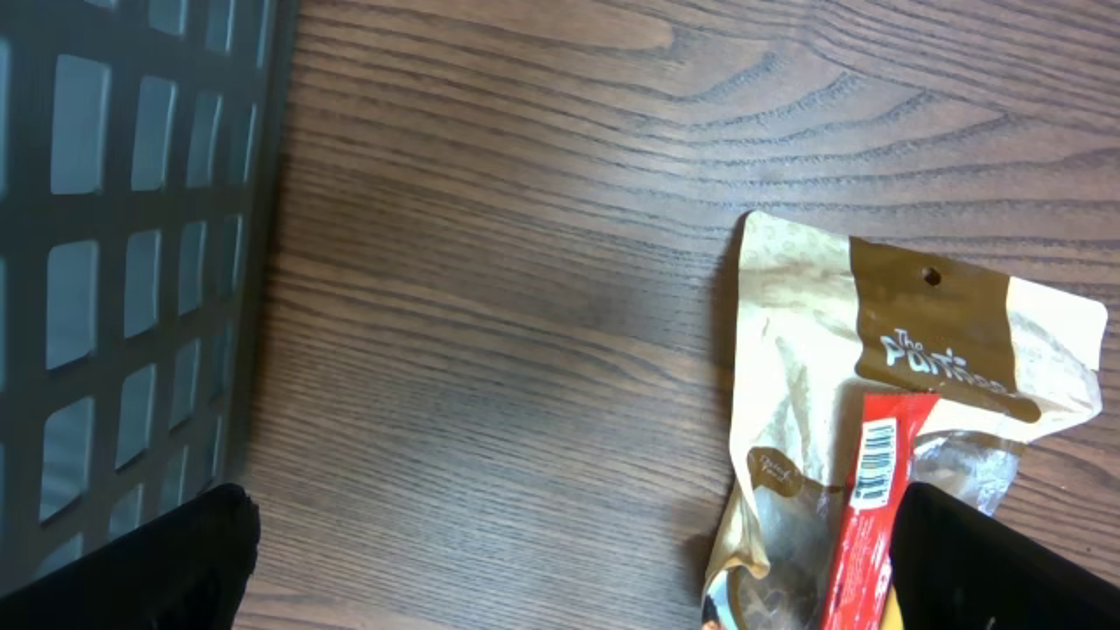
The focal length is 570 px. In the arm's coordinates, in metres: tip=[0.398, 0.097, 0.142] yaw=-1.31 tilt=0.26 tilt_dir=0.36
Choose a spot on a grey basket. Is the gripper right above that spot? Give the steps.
Grey basket: pixel (142, 79)
Going straight down, the gripper lands at: (570, 326)
Gap right in the picture ≈ -0.107 m
Gap up in the picture ≈ 0.081 m
Picture right, in the arm's axes = (cos(yaw), sin(yaw)) = (cos(-1.31), sin(-1.31)) = (0.258, -0.966)
Picture up, in the arm's axes = (-sin(yaw), cos(yaw)) = (0.966, 0.258)
Move = gap right × picture right + gap up × picture up = -0.107 × (0.258, -0.966) + 0.081 × (0.966, 0.258) = (0.051, 0.124) m
Goal = tip + move = (0.398, 0.097) + (0.051, 0.124) = (0.449, 0.221) m
Length of the move = √(0.051² + 0.124²) = 0.134 m
Lined up (within 0.02 m)? 0.134 ≥ 0.02, so no
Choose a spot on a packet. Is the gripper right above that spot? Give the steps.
Packet: pixel (872, 317)
Going straight down, the gripper lands at: (570, 326)
Gap right in the picture ≈ 0.112 m
Gap up in the picture ≈ 0.010 m
Picture right, in the arm's axes = (cos(yaw), sin(yaw)) = (cos(-1.31), sin(-1.31)) = (0.258, -0.966)
Picture up, in the arm's axes = (-sin(yaw), cos(yaw)) = (0.966, 0.258)
Move = gap right × picture right + gap up × picture up = 0.112 × (0.258, -0.966) + 0.010 × (0.966, 0.258) = (0.039, -0.106) m
Goal = tip + move = (0.398, 0.097) + (0.039, -0.106) = (0.437, -0.009) m
Length of the move = √(0.039² + (-0.106)²) = 0.113 m
Lined up (within 0.02 m)? 0.113 ≥ 0.02, so no
